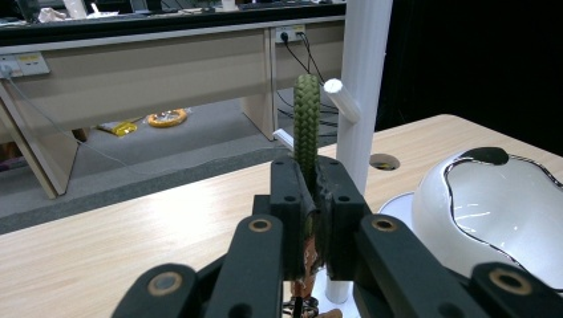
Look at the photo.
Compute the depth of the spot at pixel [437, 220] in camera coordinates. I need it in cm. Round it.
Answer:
around 23 centimeters
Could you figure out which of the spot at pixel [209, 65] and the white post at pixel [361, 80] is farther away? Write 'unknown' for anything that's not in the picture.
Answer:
the spot at pixel [209, 65]
